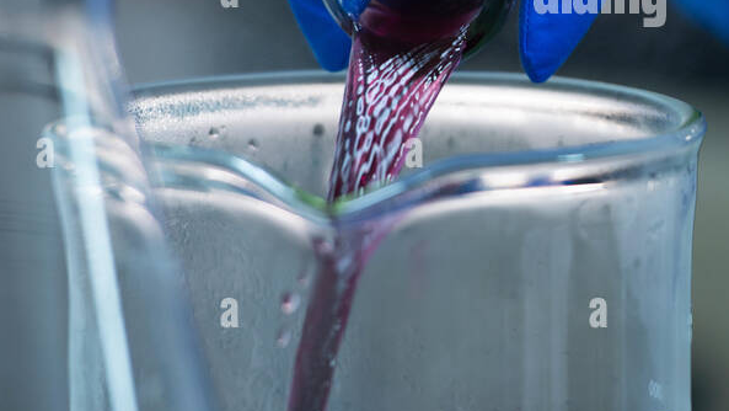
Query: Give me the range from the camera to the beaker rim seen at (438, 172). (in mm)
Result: 365 mm
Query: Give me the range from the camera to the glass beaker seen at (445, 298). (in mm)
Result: 384 mm
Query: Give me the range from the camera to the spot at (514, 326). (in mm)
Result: 389 mm
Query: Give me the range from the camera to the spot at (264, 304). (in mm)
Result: 387 mm
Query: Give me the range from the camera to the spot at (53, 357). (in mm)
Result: 373 mm
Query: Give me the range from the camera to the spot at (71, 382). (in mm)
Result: 373 mm
